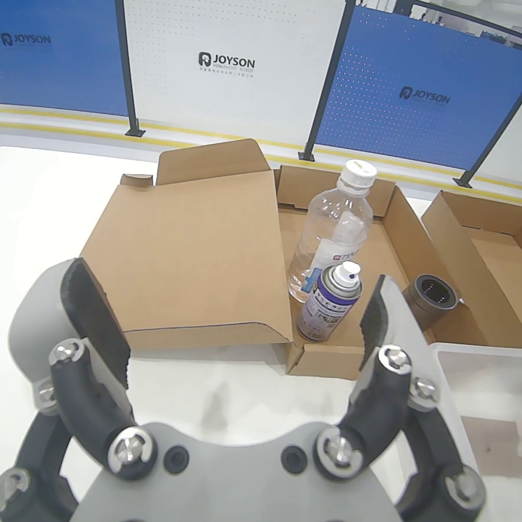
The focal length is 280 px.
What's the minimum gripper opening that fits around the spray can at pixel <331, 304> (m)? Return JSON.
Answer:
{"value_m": 0.041}
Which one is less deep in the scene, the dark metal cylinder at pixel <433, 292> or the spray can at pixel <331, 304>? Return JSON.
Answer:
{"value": "spray can"}
